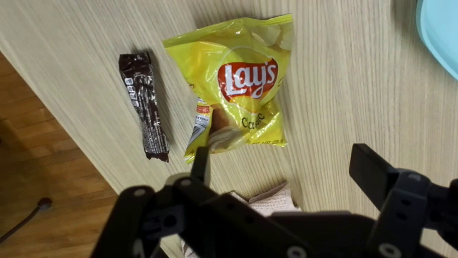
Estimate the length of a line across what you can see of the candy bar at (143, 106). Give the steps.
Physical span: about 13.0 cm
Edge pixels: (134, 52), (153, 158)
Apparent span = sqrt((153 - 134)^2 + (158 - 52)^2) = 108 px
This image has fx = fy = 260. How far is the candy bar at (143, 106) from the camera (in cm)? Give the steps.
Distance = focal length * physical span / apparent span = 260 * 13.0 / 108 = 31.3 cm
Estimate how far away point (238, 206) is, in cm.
9.3
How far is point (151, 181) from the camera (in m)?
0.395
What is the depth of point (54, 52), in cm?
28.9
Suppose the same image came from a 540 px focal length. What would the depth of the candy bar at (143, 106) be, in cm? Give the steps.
Distance = focal length * physical span / apparent span = 540 * 13.0 / 108 = 65.0 cm
